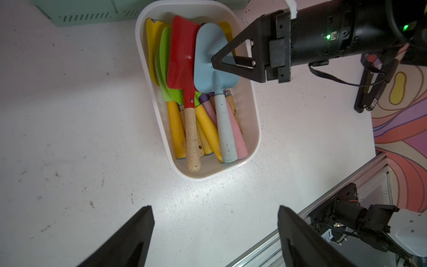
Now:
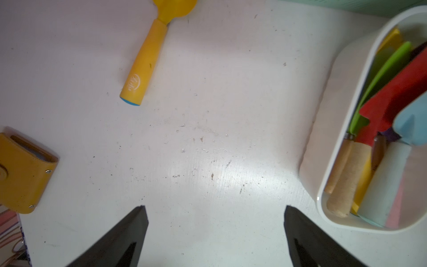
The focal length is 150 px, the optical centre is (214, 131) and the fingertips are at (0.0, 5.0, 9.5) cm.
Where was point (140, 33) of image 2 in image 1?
out of view
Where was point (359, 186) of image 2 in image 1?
[213, 141]
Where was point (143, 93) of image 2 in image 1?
out of view
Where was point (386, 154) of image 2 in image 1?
[215, 108]
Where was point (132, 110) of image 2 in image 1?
out of view
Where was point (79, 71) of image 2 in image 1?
out of view
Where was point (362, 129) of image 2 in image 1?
[183, 98]
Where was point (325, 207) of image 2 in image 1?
[185, 170]
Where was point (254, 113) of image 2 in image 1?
[102, 125]
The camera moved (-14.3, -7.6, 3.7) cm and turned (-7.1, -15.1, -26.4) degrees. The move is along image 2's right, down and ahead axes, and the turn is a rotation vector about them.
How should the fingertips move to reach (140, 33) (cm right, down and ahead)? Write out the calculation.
In image 1: out of view, so can't triangulate
Estimated depth ≈ 19.6 cm
Right of the camera ≈ -9.7 cm
Down from the camera ≈ -12.1 cm
Offset = (right, down, depth) - fingertips = (-9.7, -12.1, 19.6) - (0.0, 5.0, 9.5) = (-9.7, -17.1, 10.1) cm
Would closing now pinch that exact spot? no
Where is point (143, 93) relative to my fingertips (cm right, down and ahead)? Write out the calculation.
In image 1: out of view, so can't triangulate
Estimated depth ≈ 19.3 cm
Right of the camera ≈ -9.1 cm
Down from the camera ≈ -4.6 cm
Offset = (right, down, depth) - fingertips = (-9.1, -4.6, 19.3) - (0.0, 5.0, 9.5) = (-9.1, -9.6, 9.8) cm
Would closing now pinch that exact spot? no
